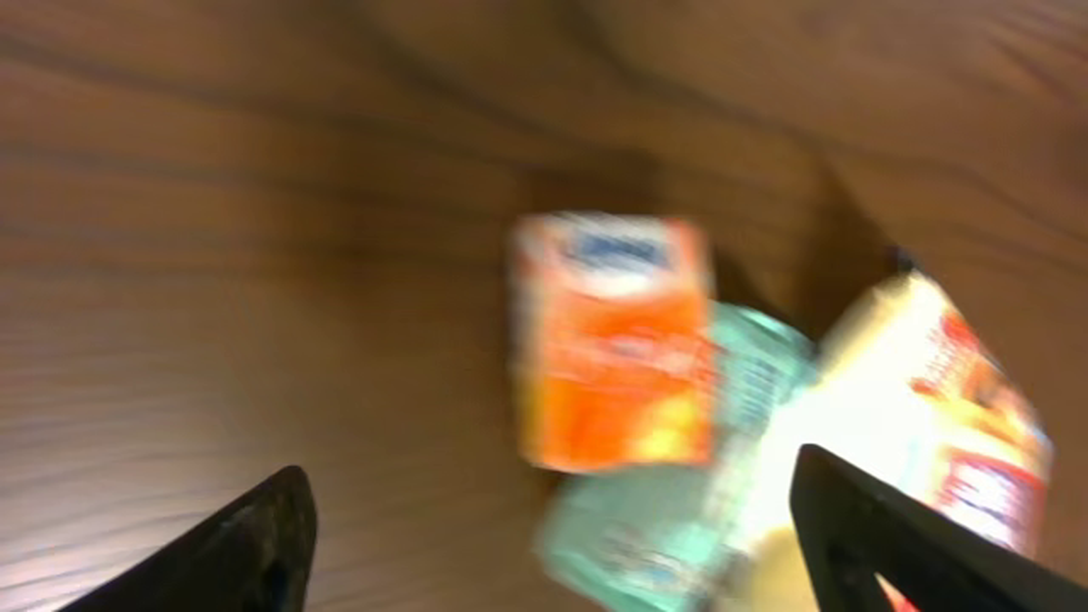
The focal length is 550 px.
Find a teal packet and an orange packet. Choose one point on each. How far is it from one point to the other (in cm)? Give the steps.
Teal packet: at (640, 524), depth ≈ 19.3 cm
Orange packet: at (614, 357), depth ≈ 16.9 cm
Gap in the image plane ≈ 6.2 cm
Depth gap = 19.3 − 16.9 = 2.4 cm
Distance = √(gap in the image plane² + depth gap²) = √(6.2² + 2.4²) = 6.6 cm
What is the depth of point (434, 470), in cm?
18.3
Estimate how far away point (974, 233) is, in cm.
28.1
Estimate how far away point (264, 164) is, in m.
0.160
